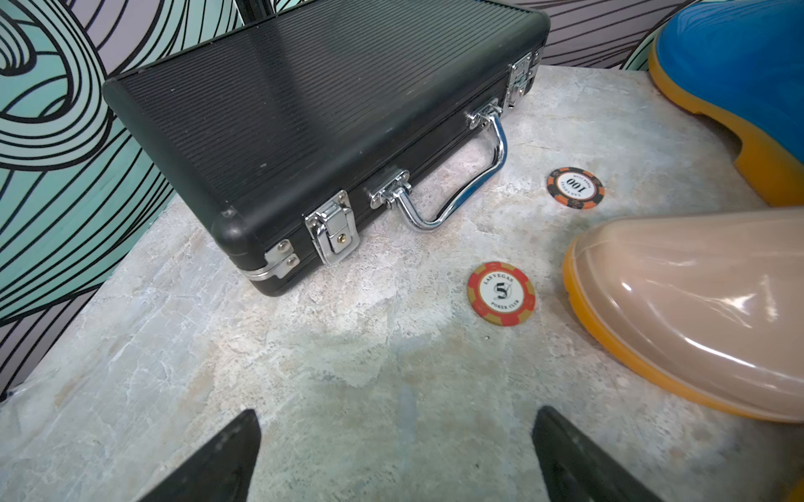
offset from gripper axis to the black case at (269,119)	Left 3.2 in, then up 3.1 in.
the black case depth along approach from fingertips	5.3 in.
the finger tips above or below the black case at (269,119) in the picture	Below.
